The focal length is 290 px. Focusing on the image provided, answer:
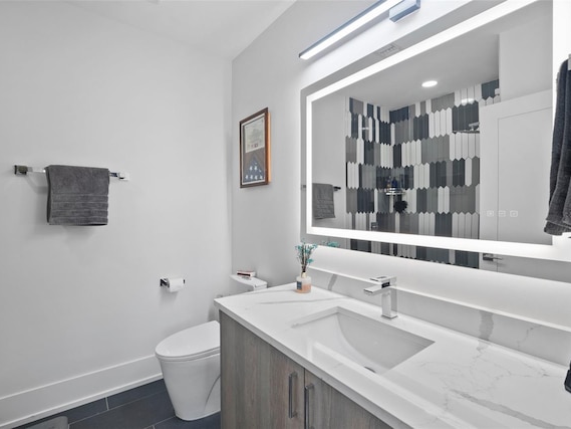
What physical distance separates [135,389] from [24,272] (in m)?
1.04

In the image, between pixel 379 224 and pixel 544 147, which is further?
pixel 379 224

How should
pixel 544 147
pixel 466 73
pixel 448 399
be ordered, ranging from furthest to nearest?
pixel 466 73
pixel 544 147
pixel 448 399

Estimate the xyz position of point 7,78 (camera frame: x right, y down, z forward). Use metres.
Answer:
(-1.59, -0.77, 1.67)

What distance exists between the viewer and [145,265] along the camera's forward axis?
6.92ft

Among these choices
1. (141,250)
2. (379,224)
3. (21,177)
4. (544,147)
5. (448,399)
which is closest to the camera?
(448,399)

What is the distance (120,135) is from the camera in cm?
201

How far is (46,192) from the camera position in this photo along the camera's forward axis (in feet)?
5.86

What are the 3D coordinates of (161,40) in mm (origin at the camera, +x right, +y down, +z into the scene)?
(-920, -1285, 2162)

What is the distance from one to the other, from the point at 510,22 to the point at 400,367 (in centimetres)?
109

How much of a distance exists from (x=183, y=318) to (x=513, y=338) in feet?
6.79

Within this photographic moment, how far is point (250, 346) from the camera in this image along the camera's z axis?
1.13 metres

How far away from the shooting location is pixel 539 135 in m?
0.86

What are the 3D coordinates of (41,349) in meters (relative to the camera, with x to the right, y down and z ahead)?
(-1.47, 0.81, 1.76)

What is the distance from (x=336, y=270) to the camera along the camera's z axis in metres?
1.53

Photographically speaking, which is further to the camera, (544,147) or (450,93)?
(450,93)

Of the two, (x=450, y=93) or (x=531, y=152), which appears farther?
(x=450, y=93)

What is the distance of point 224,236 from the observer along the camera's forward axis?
2472 mm

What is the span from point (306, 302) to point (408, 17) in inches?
49.5

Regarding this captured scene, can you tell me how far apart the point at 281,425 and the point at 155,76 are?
2.28 meters

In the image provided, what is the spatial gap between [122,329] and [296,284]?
4.37 ft

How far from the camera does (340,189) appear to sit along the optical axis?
5.03 feet

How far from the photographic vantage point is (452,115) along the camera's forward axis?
105cm
